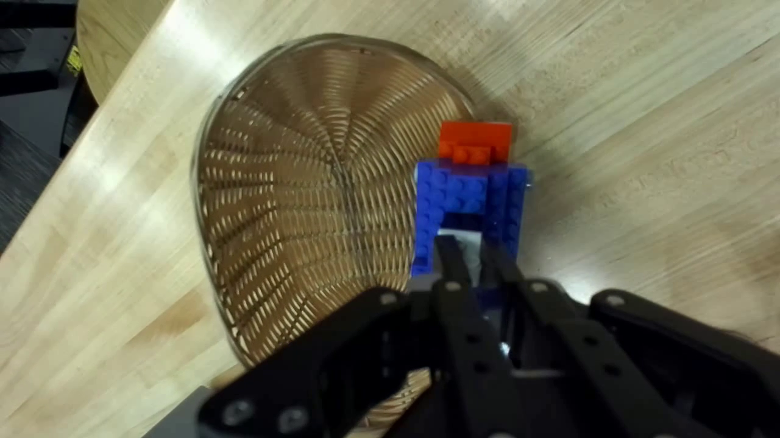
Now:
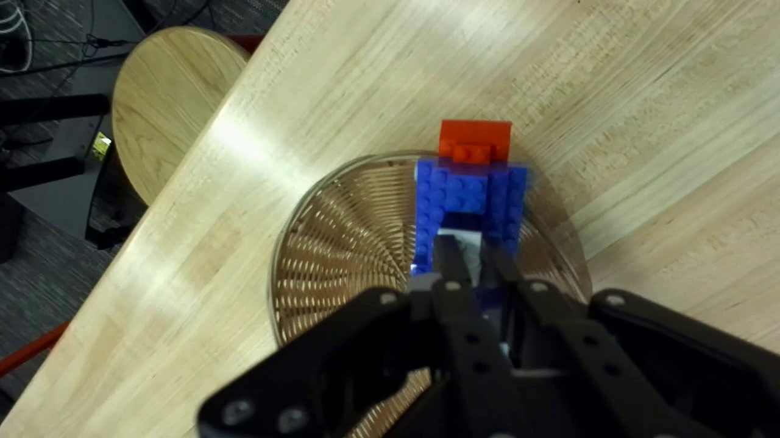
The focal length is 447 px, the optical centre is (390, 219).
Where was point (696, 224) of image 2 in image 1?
[590, 181]
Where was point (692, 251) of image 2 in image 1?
[584, 207]
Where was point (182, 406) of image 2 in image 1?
[124, 317]
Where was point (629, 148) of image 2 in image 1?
[537, 102]
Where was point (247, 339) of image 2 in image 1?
[183, 258]
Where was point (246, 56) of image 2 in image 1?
out of view
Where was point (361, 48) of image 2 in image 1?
out of view
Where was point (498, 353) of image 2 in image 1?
on the gripper
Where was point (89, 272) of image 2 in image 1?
hidden
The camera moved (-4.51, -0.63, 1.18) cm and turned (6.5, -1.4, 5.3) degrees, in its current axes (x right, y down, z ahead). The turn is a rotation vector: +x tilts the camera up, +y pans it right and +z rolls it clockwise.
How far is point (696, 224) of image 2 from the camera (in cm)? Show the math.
In image 1: (590, 181)
Lens distortion: small
Corrected for the turn = (590, 181) rotated by (-6.5, 1.4, -5.3) degrees = (600, 213)
Parallax in x = 600 - 696 = -96 px
Pixels from centre = 600 - 390 = 210 px
Depth = (focal length × move right - pixels from centre × move ahead) / parallax = (447 × (-4.51) - 210 × 1.18) / (-96) = (-2015.97 - 247.8) / (-96) = -2263.77 / (-96) = 23.6 cm
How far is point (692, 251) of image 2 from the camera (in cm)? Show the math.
In image 1: (584, 207)
Lens distortion: small
Corrected for the turn = (584, 207) rotated by (-6.5, 1.4, -5.3) degrees = (598, 239)
Parallax in x = 598 - 692 = -94 px
Pixels from centre = 598 - 390 = 208 px
Depth = (focal length × move right - pixels from centre × move ahead) / parallax = (447 × (-4.51) - 208 × 1.18) / (-94) = (-2015.97 - 245.44) / (-94) = -2261.41 / (-94) = 24.1 cm
